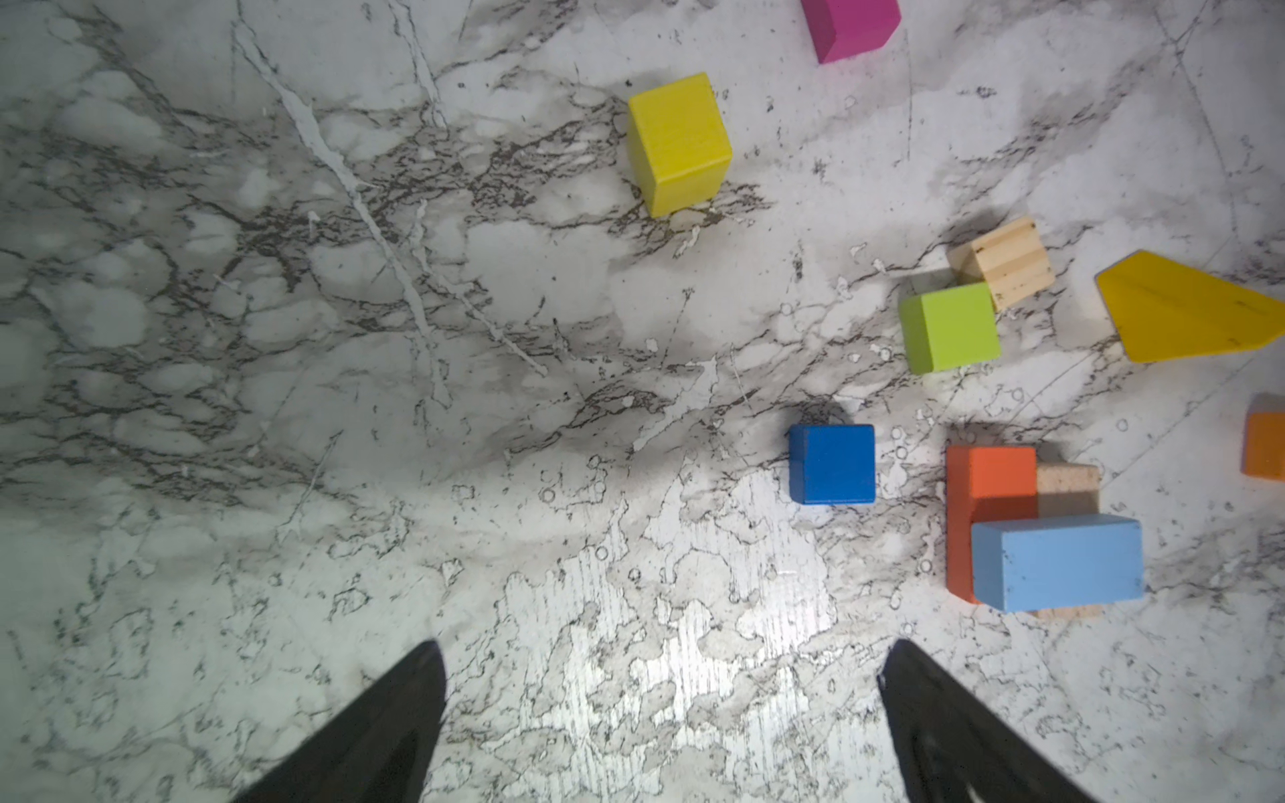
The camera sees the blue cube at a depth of 17.7 centimeters.
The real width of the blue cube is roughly 3.3 centimeters.
